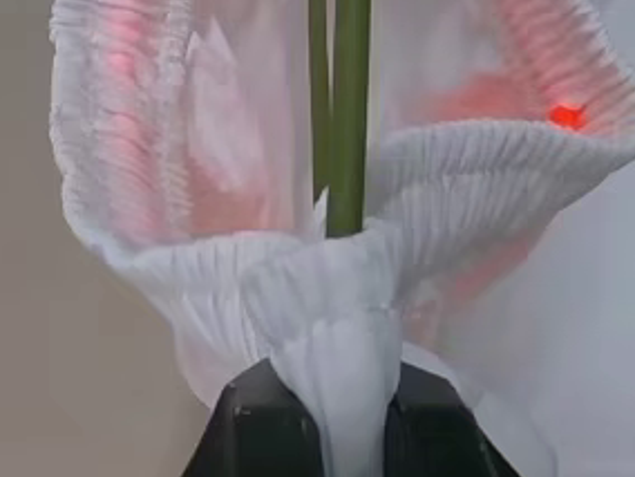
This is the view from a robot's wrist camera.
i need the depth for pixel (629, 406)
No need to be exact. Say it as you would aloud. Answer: Two hundred seventy-two millimetres.
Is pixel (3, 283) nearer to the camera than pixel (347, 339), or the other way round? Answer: Pixel (347, 339).
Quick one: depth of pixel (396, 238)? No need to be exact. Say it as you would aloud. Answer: Eighty-seven millimetres.
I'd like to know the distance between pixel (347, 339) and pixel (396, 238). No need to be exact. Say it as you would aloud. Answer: Thirteen millimetres.
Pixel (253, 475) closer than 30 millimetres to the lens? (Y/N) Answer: N.
